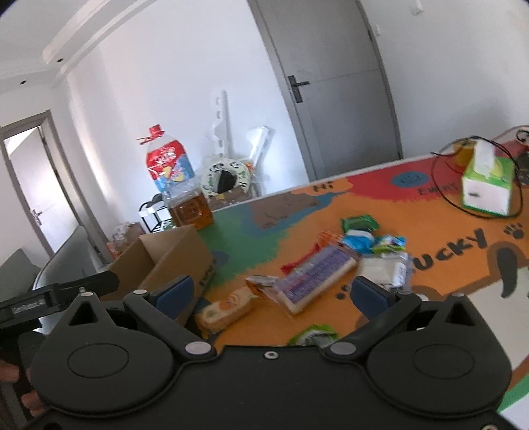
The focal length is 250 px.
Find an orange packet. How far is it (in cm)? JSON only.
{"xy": [224, 309], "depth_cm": 31.5}
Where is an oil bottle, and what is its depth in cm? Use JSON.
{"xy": [180, 185], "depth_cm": 58.7}
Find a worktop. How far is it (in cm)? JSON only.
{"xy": [413, 211], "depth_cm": 39.9}
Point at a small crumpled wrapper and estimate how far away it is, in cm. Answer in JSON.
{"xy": [262, 282], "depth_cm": 34.6}
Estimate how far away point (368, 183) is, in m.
0.559
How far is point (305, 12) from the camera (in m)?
1.438
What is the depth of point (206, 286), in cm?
41.4
